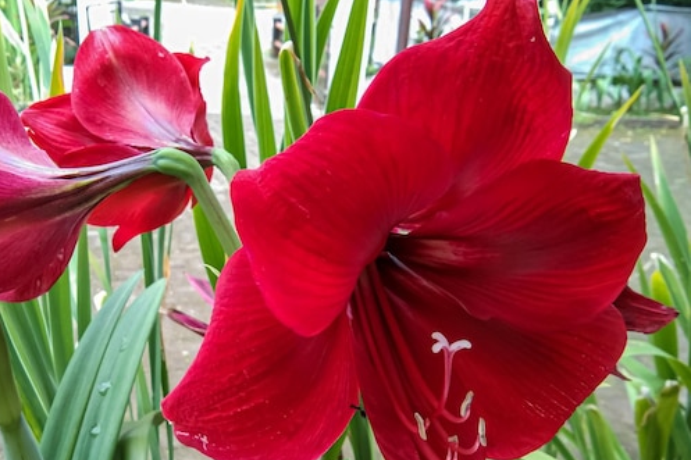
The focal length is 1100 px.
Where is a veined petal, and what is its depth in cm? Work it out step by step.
Location: (533, 245)
Opposite edges: (399, 261), (644, 225)
Span in the image = sqrt((644 - 399)**2 + (261 - 225)**2) = 248 px
Actual span ~ 7.6 cm
Depth = focal length * actual span / span in the image = 1100 * 7.6 / 248 = 33.7 cm
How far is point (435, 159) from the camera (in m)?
0.314
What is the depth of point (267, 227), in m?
0.295
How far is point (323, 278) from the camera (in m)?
0.311
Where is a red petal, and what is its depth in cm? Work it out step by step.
Location: (502, 364)
Opposite edges: (380, 317), (597, 387)
Span in the image = sqrt((597 - 380)**2 + (387 - 317)**2) = 228 px
Actual span ~ 7.5 cm
Depth = focal length * actual span / span in the image = 1100 * 7.5 / 228 = 36.2 cm
